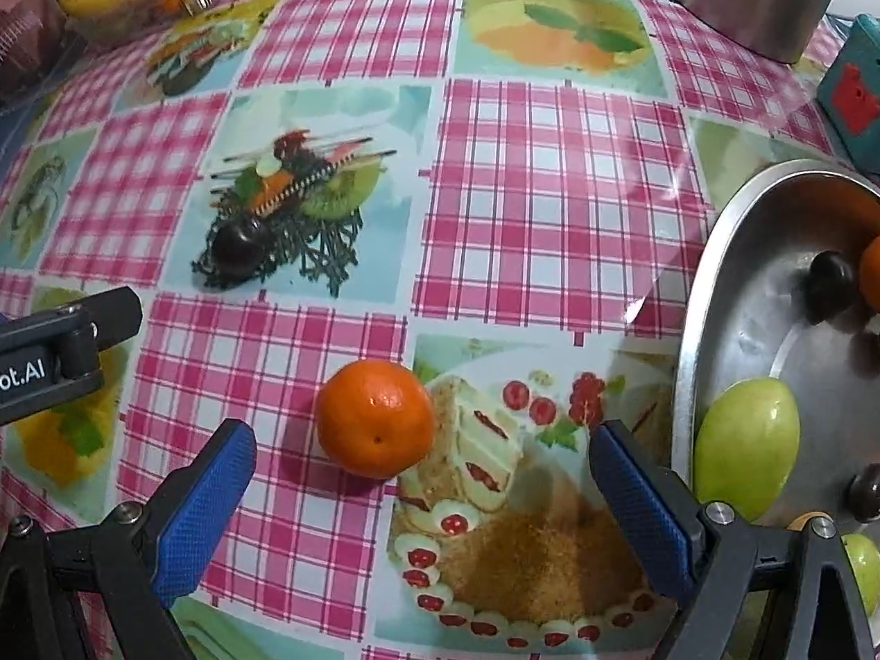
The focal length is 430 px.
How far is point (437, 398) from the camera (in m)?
0.145
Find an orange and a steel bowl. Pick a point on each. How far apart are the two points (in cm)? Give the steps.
Orange: pixel (373, 412), depth ≈ 11.6 cm
Steel bowl: pixel (751, 321), depth ≈ 13.5 cm
Gap across the image ≈ 15.0 cm
Depth gap = 13.5 − 11.6 = 1.9 cm
Straight-line distance = √(gap across the image² + depth gap²) = √(15.0² + 1.9²) = 15.1 cm
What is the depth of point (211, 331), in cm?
16.4
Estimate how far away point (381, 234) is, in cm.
16.8
